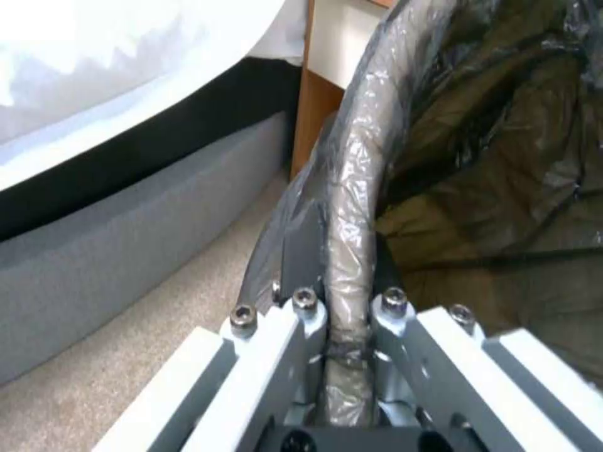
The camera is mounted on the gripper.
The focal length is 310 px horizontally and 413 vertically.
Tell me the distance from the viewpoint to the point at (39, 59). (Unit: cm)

That's 31.2 centimeters.

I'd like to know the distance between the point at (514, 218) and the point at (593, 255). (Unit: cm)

Roughly 4.5 centimeters.

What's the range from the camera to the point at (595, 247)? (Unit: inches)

Around 7.3 inches.

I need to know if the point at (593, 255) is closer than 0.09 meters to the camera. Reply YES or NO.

NO

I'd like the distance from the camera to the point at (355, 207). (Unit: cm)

It's about 10.5 centimeters away.

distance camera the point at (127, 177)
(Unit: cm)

Depth: 48.3 centimeters.

